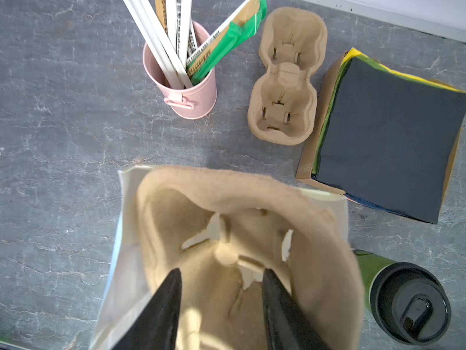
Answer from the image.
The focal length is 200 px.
To reach the brown pulp cup tray located at (283, 101), the black lid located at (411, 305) would have to move horizontally in the image, toward the left.
toward the black lid, the camera-relative depth direction for the brown pulp cup tray located at (283, 101): closer
Vertical direction in the photo, the brown pulp cup tray located at (283, 101) to the black lid: down.
